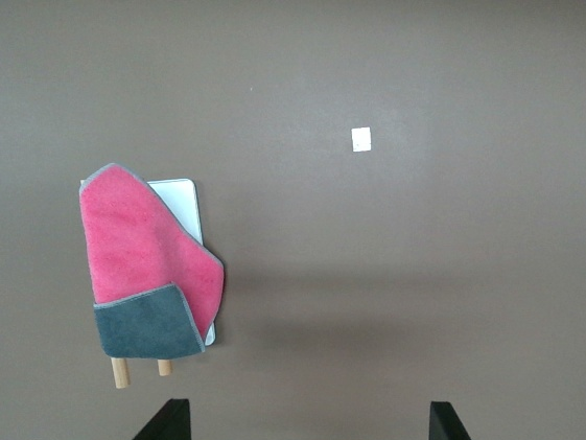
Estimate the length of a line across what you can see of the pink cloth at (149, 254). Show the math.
Physical size ≈ 12.9 cm
Edges: (98, 302), (180, 226)
Apparent size = √((180 − 98)² + (302 − 226)²) = 112 px
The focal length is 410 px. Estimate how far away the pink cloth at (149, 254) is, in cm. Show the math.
Distance from the camera = focal length × physical size ÷ apparent size = 410 × 12.9 ÷ 112 = 47.2 cm
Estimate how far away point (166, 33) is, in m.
0.532
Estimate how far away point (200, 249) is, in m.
0.546
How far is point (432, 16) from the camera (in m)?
0.519
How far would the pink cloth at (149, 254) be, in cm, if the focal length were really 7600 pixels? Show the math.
Distance from the camera = focal length × physical size ÷ apparent size = 7600 × 12.9 ÷ 112 = 875.4 cm
